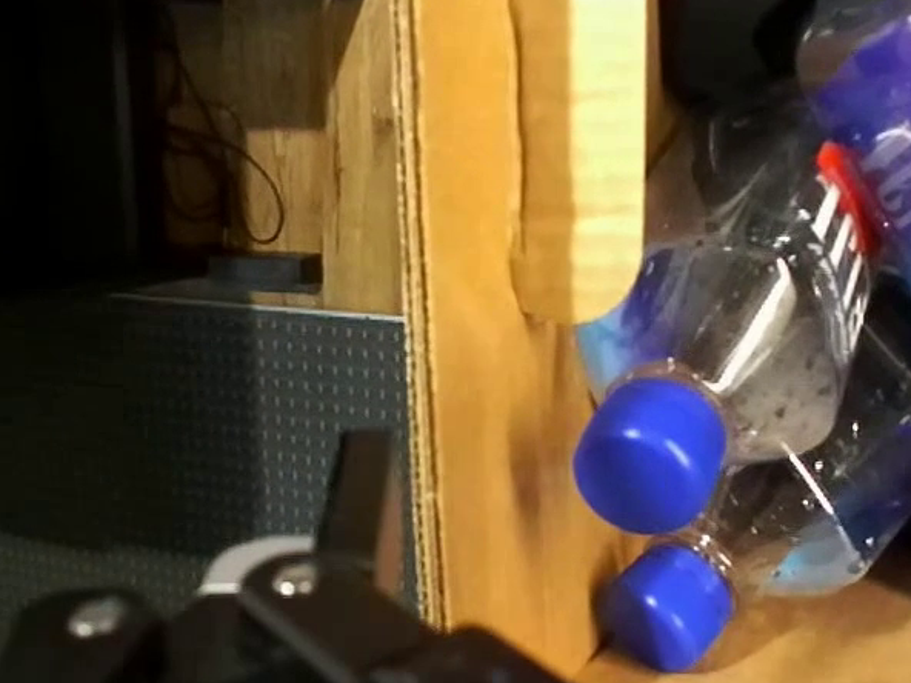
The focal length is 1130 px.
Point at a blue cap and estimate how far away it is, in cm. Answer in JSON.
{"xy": [667, 600], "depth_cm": 29.2}
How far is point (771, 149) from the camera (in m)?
0.30
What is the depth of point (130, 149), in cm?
153.4
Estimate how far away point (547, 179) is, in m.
0.26
